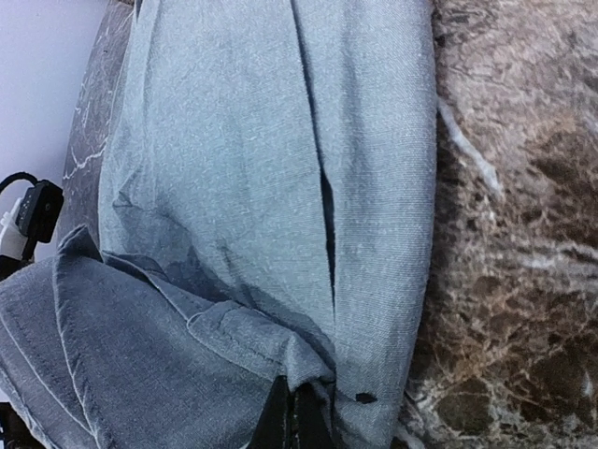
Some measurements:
Where along the depth axis is the spot at pixel [433, 188], counting from the camera (mm)?

74

Give the depth of the spot at pixel [267, 311] relative to the camera. In mm, please.

111

Tell me: the spot at pixel [418, 327] or the spot at pixel [90, 23], which is nearer the camera?

spot at pixel [418, 327]

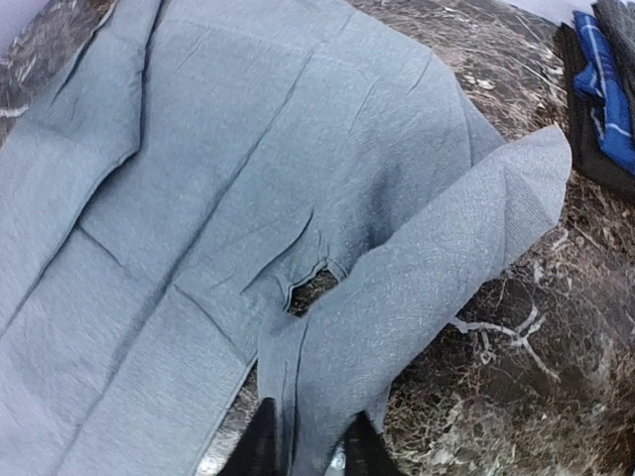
Where along the depth axis is the spot at pixel [485, 77], counting from the camera (mm)?

248

Give the depth of the spot at pixel [579, 85] relative to the camera. In mm, please.

202

Tell me: the spot at pixel [418, 136] or the spot at pixel [434, 448], which is nearer the camera?

spot at pixel [434, 448]

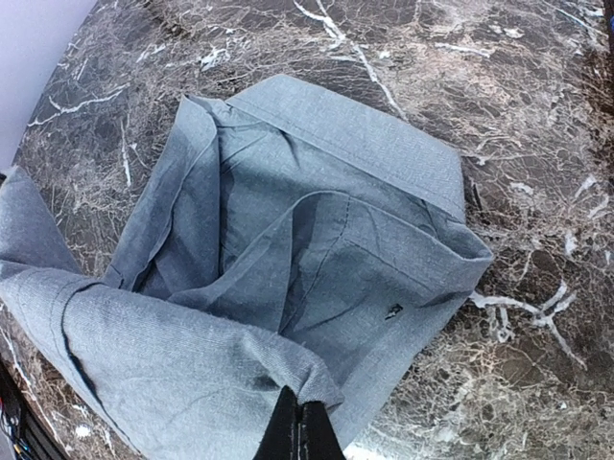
Where along the depth axis is the spot at pixel [414, 317], counting from the camera (mm)?

162

Give the depth of the spot at pixel [281, 333] relative to the camera. In mm, please.

185

Tell me: the spot at pixel [59, 388] or the spot at pixel [404, 143], which is nearer the camera?

spot at pixel [404, 143]

